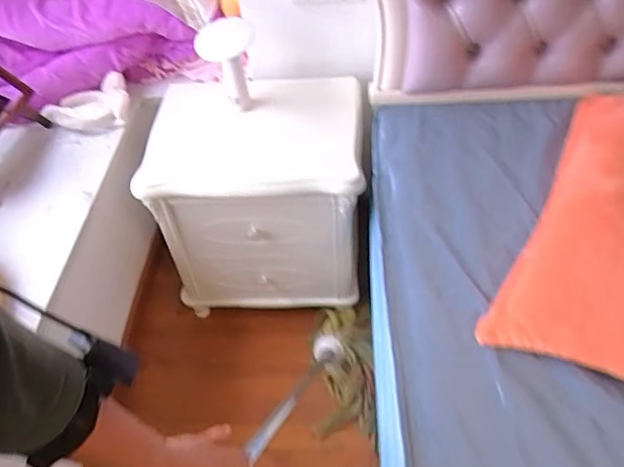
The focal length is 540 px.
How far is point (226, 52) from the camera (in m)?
1.080
